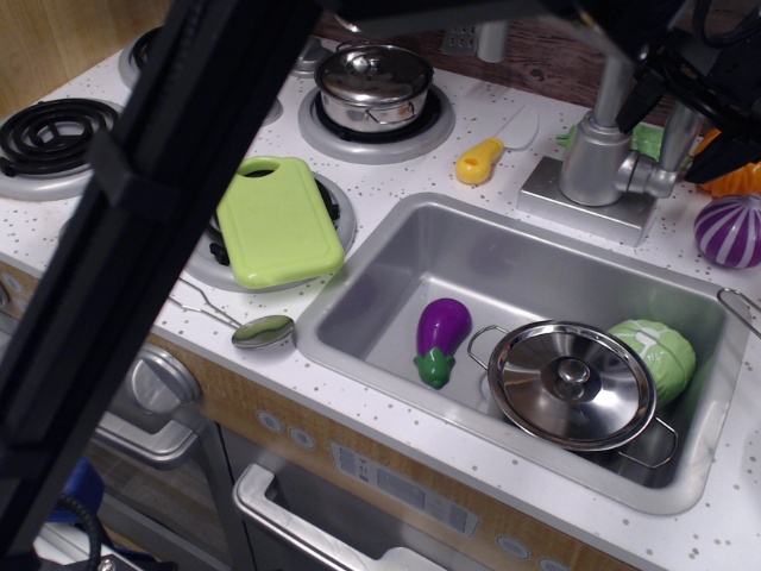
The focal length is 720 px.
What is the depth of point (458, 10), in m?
0.135
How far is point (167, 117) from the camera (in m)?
0.145
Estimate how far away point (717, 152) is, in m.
0.440
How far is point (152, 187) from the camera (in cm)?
15.0
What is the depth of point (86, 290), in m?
0.154
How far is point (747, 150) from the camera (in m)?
0.418
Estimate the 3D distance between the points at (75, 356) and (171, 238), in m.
0.035
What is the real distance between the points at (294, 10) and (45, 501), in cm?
13.4
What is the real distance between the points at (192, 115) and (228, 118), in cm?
0.8
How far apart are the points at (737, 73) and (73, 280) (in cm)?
36.5
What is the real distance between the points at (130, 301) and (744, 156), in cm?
38.2
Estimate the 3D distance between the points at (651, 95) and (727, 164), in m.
0.063
